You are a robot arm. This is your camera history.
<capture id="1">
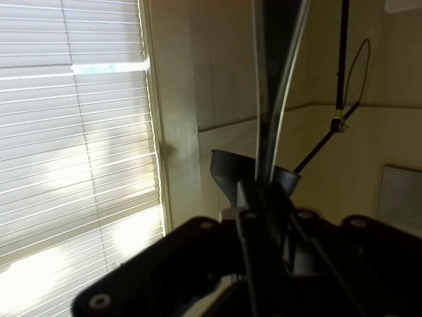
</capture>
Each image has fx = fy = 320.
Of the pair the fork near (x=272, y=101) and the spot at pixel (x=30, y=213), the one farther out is the spot at pixel (x=30, y=213).
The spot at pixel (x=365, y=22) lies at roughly 105.0 cm from the camera.
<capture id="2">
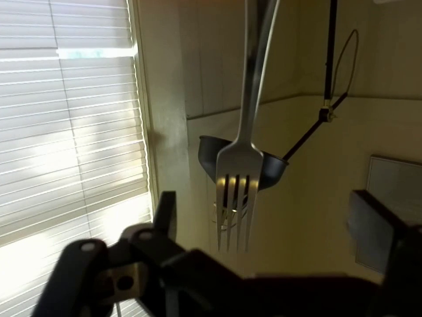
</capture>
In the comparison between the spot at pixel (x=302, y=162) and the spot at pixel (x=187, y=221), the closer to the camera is the spot at pixel (x=187, y=221).
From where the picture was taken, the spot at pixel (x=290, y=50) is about 118.6 cm away.
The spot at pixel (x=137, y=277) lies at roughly 11.3 cm from the camera.
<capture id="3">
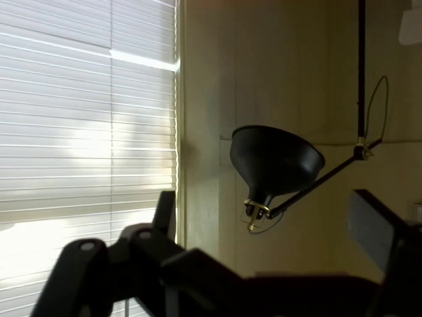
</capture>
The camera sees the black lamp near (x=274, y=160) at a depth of 62.2 cm.
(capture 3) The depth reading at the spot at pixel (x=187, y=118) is 84.7 cm.
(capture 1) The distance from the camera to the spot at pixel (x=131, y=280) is 9.0 cm.
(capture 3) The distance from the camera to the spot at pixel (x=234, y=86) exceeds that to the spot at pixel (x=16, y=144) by 33.6 cm.
